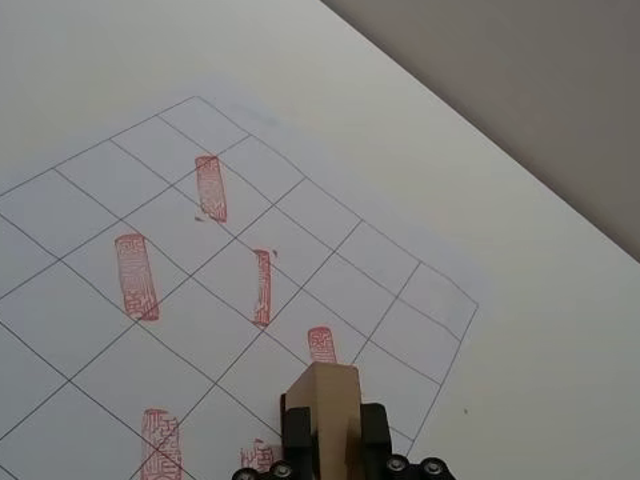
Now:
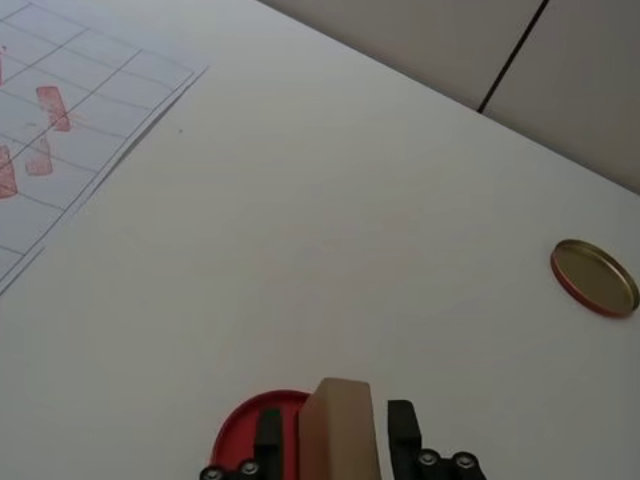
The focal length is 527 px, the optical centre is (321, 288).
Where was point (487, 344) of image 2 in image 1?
out of view
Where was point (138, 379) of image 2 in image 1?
out of view
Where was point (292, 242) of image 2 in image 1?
out of view
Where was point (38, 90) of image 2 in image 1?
[309, 334]
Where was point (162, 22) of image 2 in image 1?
[441, 212]
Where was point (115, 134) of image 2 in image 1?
[396, 423]
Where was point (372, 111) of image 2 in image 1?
out of view
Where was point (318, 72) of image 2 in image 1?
[608, 307]
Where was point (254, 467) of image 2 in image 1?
on the gripper
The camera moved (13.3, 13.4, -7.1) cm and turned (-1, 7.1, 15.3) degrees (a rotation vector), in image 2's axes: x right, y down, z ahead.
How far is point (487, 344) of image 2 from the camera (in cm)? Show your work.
Same point in image 1: out of view, so can't triangulate
Estimated depth ≈ 28.5 cm
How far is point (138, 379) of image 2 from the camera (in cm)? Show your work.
Same point in image 1: out of view, so can't triangulate
Estimated depth ≈ 21.1 cm
